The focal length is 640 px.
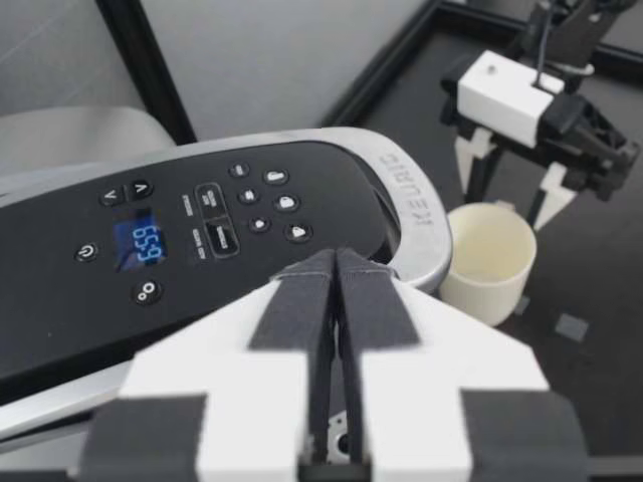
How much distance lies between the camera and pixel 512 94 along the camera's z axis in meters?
0.407

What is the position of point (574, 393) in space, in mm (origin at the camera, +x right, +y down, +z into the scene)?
(171, 115, 469)

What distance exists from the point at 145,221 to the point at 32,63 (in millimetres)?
192

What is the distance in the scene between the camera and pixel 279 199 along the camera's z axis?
0.256 metres

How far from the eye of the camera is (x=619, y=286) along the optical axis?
512 mm

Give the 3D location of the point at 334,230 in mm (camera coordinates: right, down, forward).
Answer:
(-3, -2, 248)

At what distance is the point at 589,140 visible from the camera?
0.394m

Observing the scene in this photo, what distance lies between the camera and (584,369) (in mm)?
479

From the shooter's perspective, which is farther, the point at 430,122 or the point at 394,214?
the point at 430,122

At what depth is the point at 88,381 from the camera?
216mm

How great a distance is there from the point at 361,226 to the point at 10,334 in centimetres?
13.2

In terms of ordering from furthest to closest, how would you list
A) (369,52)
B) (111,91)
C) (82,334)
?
1. (369,52)
2. (111,91)
3. (82,334)

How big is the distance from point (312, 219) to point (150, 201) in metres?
0.065

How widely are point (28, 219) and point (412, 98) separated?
466 millimetres

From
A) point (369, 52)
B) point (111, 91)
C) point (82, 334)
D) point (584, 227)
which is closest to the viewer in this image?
point (82, 334)

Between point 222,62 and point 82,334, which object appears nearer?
point 82,334

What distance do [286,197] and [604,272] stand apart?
0.357m

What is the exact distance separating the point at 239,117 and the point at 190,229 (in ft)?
1.083

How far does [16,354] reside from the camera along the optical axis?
217mm

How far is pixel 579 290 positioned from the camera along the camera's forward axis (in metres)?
0.515

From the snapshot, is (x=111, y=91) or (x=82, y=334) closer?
(x=82, y=334)

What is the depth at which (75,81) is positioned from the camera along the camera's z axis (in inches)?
16.01

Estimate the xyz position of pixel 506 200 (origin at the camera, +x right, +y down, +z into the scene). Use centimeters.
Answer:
(14.8, -3.3, 56.9)
